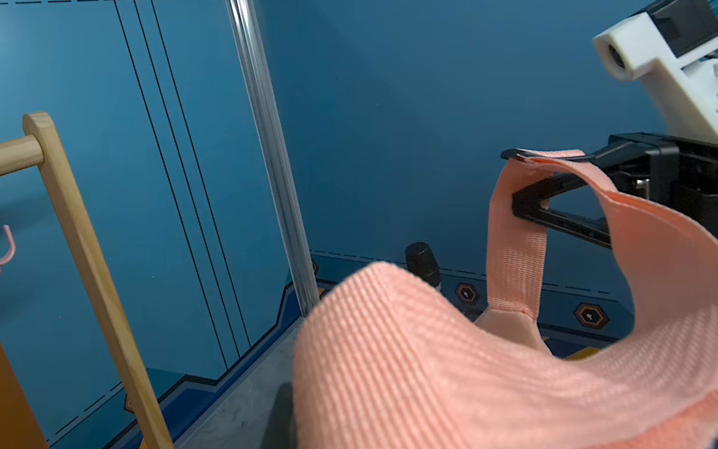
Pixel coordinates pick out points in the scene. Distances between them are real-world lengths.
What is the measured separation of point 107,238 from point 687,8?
0.732m

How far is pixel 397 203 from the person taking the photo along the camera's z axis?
2.697ft

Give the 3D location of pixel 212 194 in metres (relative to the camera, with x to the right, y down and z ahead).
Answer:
(-0.315, -0.061, 0.803)

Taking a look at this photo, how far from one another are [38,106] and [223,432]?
61.4 centimetres

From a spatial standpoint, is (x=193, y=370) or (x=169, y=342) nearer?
(x=169, y=342)

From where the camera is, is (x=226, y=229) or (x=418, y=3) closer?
(x=418, y=3)

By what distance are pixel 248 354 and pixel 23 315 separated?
47.9cm

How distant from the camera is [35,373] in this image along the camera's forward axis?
55.0cm

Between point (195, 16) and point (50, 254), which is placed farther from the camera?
point (195, 16)

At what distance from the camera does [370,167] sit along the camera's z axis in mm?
819

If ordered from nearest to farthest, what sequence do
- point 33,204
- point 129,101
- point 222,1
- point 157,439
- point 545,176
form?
point 545,176, point 157,439, point 33,204, point 129,101, point 222,1

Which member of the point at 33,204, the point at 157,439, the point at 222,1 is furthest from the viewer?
the point at 222,1

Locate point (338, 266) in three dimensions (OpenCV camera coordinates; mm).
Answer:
(-60, 92, 987)

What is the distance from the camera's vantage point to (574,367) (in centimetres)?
10.7

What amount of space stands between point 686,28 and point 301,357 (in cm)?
27.5

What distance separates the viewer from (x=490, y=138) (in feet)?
2.211

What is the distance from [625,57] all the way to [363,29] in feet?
1.758

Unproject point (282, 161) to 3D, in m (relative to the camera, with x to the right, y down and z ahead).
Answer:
(-0.189, -0.144, 0.921)

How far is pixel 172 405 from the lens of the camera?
0.759 metres

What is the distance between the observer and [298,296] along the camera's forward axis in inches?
41.67

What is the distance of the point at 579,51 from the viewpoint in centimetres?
56.2

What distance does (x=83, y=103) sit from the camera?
567 mm

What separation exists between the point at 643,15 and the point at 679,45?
2.4 centimetres
